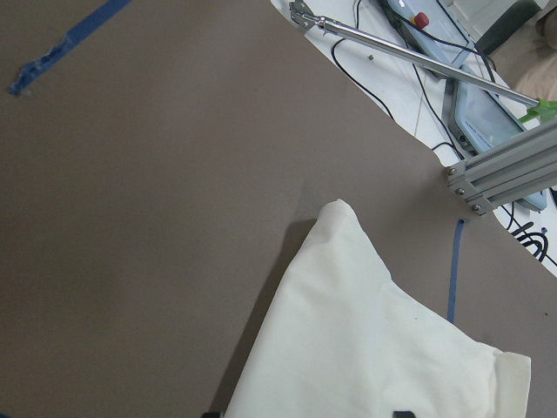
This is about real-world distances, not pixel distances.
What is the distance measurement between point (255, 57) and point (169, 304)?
23.4cm

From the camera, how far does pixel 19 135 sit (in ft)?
0.743

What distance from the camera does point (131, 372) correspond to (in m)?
0.216

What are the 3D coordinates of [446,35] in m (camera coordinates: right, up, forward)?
(0.354, 0.373, 0.856)

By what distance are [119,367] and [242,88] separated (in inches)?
9.15

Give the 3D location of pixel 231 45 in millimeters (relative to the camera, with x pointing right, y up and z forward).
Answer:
(-42, 144, 352)

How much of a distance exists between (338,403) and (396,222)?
0.183m

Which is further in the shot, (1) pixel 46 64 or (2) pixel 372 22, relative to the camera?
(2) pixel 372 22

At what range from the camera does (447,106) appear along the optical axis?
2.632ft

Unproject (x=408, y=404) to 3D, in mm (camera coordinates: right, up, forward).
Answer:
(104, -155, 325)

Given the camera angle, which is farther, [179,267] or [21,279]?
[179,267]

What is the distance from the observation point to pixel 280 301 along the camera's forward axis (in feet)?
0.905

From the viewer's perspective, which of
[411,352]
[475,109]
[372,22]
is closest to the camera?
[411,352]

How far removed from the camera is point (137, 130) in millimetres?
270

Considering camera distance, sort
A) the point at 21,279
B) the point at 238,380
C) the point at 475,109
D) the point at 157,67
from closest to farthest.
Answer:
1. the point at 21,279
2. the point at 238,380
3. the point at 157,67
4. the point at 475,109

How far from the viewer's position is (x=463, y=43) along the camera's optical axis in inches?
35.48

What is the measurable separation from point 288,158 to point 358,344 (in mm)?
158

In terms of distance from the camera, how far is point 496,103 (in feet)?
2.953

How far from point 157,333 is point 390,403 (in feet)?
0.637

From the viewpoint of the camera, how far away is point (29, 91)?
0.238m

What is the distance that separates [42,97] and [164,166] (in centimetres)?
8.2

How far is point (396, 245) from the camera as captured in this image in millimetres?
387
